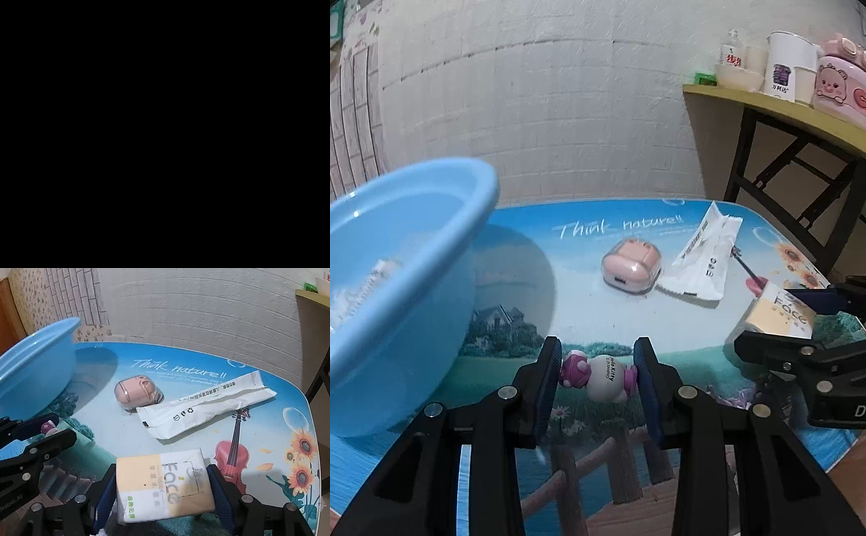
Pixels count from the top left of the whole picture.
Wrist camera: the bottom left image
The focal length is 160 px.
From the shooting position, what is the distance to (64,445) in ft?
0.415

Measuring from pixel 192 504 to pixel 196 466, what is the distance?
27 millimetres

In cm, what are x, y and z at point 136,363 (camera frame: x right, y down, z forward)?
(-4.9, -6.6, 27.0)

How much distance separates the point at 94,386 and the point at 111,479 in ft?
0.578

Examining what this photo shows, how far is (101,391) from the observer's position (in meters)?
0.221

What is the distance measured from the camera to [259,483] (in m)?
0.118

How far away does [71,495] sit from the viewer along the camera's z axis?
11.4cm

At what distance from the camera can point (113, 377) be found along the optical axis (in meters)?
0.246

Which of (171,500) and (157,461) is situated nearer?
(171,500)

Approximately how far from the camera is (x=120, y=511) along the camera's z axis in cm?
7.9

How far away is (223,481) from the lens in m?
0.087

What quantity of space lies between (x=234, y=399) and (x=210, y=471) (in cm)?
10.8

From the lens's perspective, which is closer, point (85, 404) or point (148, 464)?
point (148, 464)

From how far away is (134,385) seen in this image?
0.180 meters

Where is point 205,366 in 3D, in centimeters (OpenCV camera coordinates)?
(6.6, -5.9, 25.6)

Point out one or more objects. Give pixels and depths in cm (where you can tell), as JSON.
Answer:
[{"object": "blue basin", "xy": [21, 375]}, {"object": "tissue pack", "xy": [162, 486], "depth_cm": 9.1}]

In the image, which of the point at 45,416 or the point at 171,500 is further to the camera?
the point at 45,416

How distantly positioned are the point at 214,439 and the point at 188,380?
100 millimetres
